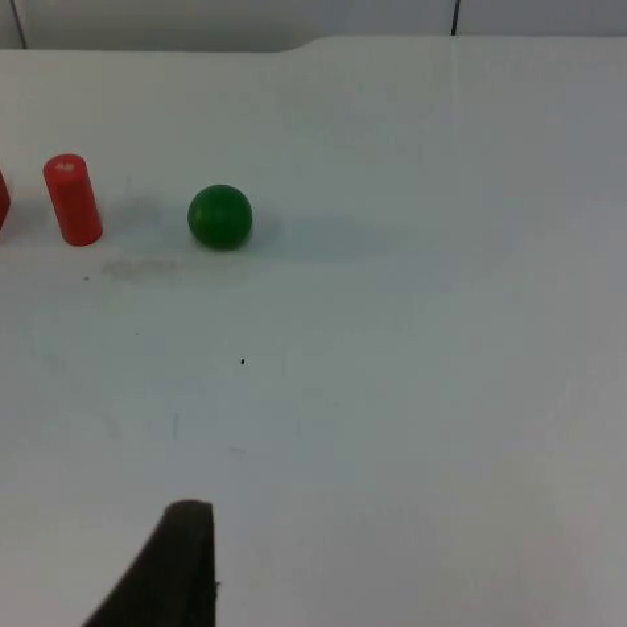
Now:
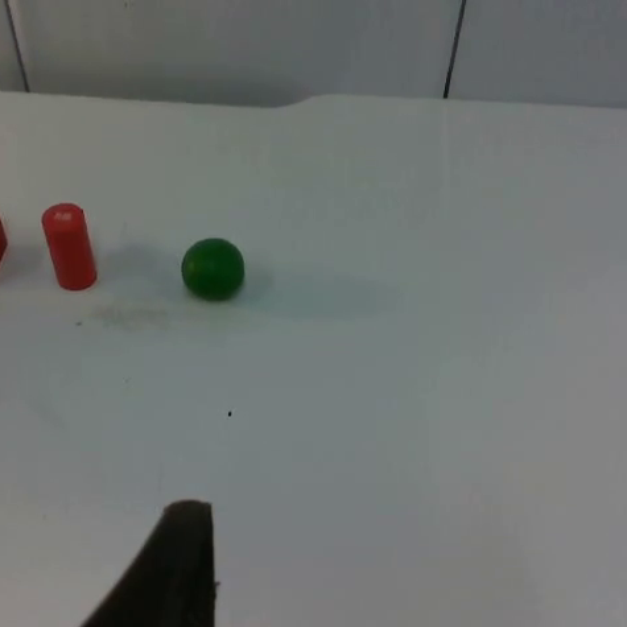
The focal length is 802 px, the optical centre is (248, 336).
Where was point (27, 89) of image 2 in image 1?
[24, 45]
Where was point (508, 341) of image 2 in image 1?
[527, 278]
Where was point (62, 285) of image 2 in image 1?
[68, 241]
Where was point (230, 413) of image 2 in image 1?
[242, 360]
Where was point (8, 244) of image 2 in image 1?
[11, 202]
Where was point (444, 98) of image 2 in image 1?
[451, 35]
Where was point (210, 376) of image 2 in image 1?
[222, 326]
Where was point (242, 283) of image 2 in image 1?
[250, 230]
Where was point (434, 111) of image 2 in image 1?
[442, 49]
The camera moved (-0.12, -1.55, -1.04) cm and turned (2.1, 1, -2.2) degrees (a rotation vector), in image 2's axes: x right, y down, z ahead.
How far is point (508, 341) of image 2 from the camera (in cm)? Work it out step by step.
In image 1: (527, 278)
Lens distortion: small
Without the rotation = (527, 278) rotated by (-2.1, -1, 2.2) degrees = (512, 318)
Parallax in y = 318 - 341 = -23 px
Pixels from centre = 318 - 336 = -18 px
Depth = (focal length * move down - pixels from centre * move ahead) / parallax = (802 * (-1.55) - (-18) * (-1.04)) / (-23) = (-1243.1 - 18.72) / (-23) = -1261.82 / (-23) = 54.9 cm
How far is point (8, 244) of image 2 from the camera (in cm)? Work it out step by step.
In image 1: (11, 202)
Lens distortion: small
Without the rotation = (11, 202) rotated by (-2.1, -1, 2.2) degrees = (2, 222)
Parallax in y = 222 - 244 = -22 px
Pixels from centre = 222 - 336 = -114 px
Depth = (focal length * move down - pixels from centre * move ahead) / parallax = (802 * (-1.55) - (-114) * (-1.04)) / (-22) = (-1243.1 - 118.56) / (-22) = -1361.66 / (-22) = 61.9 cm
